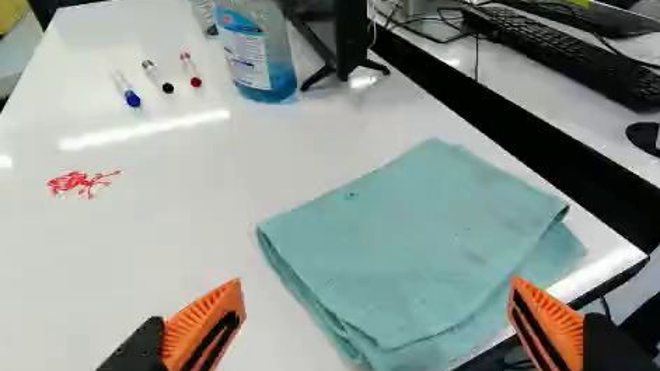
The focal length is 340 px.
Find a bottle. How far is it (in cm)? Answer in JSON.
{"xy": [251, 21], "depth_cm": 42.6}
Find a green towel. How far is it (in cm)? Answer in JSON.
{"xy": [401, 259], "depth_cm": 27.6}
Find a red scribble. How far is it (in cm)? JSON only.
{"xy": [73, 179], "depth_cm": 37.5}
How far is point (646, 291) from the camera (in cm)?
118.1
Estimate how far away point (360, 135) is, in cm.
44.0
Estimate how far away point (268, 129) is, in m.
0.45
